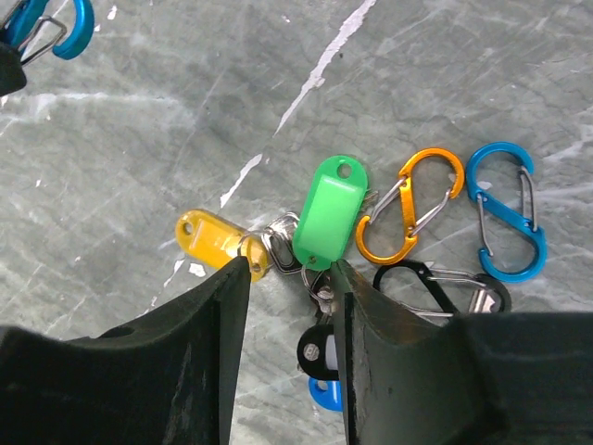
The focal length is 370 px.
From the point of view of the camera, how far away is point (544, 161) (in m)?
0.13

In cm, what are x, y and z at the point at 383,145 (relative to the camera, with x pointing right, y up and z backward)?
(3.2, 3.0, -14.5)

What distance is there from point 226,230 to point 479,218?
0.345 feet

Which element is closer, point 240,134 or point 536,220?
point 536,220

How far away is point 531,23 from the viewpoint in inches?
4.99

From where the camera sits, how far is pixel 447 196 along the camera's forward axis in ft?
0.45

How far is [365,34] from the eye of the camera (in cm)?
14.2

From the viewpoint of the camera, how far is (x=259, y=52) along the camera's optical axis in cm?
15.5

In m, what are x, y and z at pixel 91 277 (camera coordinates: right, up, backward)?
(-0.114, -0.031, -0.194)

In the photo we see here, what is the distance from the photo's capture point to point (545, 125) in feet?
0.42

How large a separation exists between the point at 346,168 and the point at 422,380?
111 mm

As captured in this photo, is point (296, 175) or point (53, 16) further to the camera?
point (53, 16)

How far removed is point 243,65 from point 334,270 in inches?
3.82

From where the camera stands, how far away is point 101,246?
0.622 feet

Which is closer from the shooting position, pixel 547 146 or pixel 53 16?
pixel 547 146

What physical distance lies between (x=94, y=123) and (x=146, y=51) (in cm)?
4.6

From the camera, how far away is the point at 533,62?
0.13 metres

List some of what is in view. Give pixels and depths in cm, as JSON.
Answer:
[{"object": "blue tag", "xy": [324, 394], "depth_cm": 16.1}, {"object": "black tag", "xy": [315, 350], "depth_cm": 14.7}, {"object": "green tag", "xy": [329, 213], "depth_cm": 14.9}, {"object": "yellow tag", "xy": [211, 239], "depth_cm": 16.7}]
